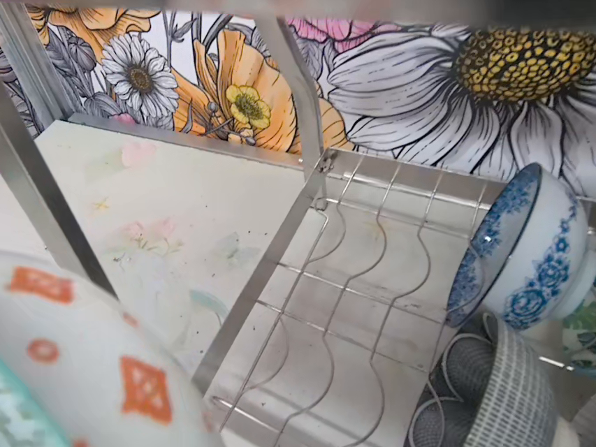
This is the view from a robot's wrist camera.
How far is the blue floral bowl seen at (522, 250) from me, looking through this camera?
The blue floral bowl seen at (522, 250) has a depth from the camera of 29.9cm.
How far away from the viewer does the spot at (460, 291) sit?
From the lens, the spot at (460, 291) is about 38.7cm away.
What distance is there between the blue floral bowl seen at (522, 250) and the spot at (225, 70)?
Measured point to point, the blue floral bowl seen at (522, 250) and the spot at (225, 70) are 38.9cm apart.
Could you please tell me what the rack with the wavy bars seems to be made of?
The rack seems to be made of metal wire.
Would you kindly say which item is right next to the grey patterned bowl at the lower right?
A white bowl with a blue floral pattern is right next to it.
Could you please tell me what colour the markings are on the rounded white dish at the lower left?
The markings on the white dish are orange-red.
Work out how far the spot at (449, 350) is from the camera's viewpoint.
Judging by eye, the spot at (449, 350) is 33.6cm from the camera.
